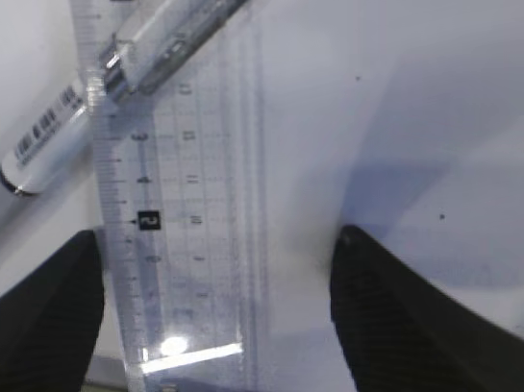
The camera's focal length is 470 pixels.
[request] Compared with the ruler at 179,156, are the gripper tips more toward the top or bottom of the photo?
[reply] bottom
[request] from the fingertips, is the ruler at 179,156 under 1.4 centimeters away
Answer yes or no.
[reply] no
